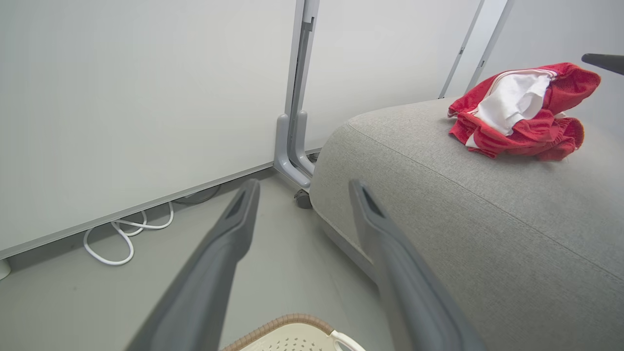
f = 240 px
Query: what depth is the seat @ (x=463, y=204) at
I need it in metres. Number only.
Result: 0.329
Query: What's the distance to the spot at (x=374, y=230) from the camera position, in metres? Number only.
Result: 0.071
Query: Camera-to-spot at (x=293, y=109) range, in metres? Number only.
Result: 0.752
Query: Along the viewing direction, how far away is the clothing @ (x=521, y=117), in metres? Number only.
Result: 0.330
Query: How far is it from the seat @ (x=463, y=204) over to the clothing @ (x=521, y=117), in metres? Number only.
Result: 0.153
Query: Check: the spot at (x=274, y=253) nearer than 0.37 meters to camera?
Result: No
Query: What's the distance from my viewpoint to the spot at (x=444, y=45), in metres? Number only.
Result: 1.140
